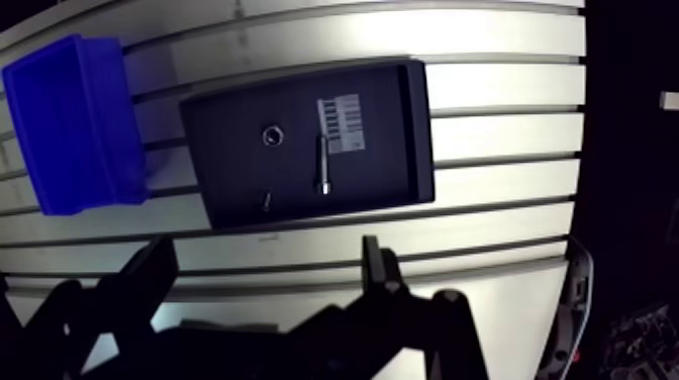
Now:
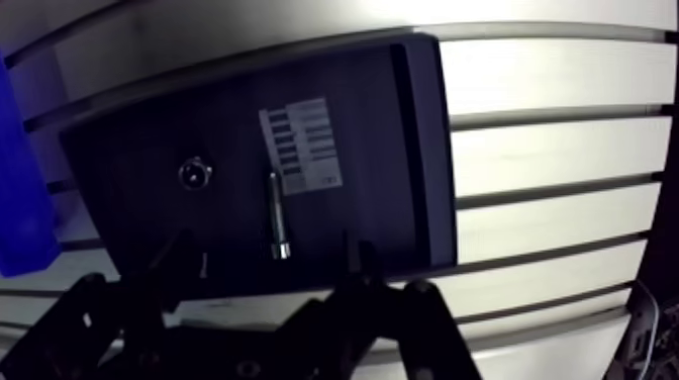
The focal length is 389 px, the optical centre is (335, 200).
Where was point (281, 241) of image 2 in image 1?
[324, 181]
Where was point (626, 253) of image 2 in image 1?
[560, 211]
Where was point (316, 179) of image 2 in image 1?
[349, 144]
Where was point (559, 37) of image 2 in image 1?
[502, 62]
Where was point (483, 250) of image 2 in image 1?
[452, 197]
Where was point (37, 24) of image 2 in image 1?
[156, 27]
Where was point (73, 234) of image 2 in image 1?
[160, 183]
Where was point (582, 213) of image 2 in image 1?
[522, 177]
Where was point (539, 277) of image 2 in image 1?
[494, 223]
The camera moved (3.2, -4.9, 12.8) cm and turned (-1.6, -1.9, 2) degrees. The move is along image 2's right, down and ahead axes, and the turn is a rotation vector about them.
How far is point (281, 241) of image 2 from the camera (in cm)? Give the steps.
Same point in image 1: (324, 181)
Lens distortion: small
Corrected for the turn = (324, 181) rotated by (1.6, 1.9, -2) degrees = (336, 170)
Disparity in y = 170 - 241 = -71 px
Pixels from centre = 170 - 200 = -30 px
Depth = (focal length * move down - pixels from centre * move ahead) / disparity = (389 * (-4.9) - (-30) * 12.8) / (-71) = (-1906.1 - (-384)) / (-71) = -1522.1 / (-71) = 21.4 cm
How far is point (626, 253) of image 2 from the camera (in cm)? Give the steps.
Same point in image 1: (560, 211)
Lens distortion: too large to triangulate
Depth: about 23.8 cm
